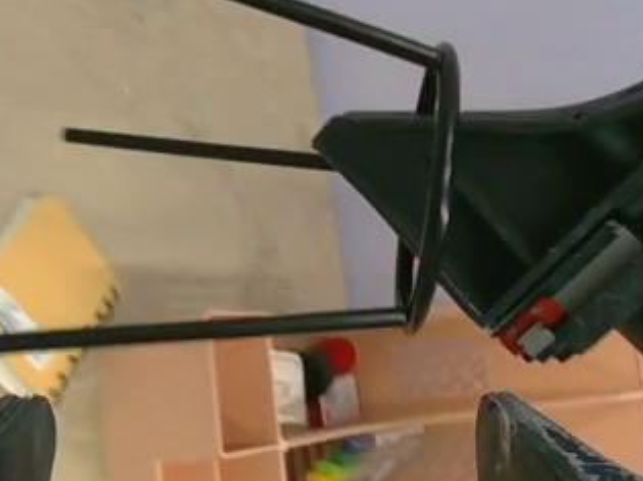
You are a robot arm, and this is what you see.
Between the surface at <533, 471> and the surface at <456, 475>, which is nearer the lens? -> surface at <533, 471>
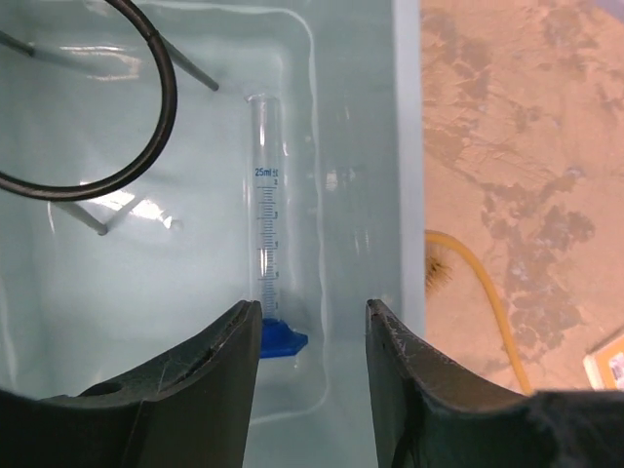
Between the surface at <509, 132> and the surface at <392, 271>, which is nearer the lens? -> surface at <392, 271>
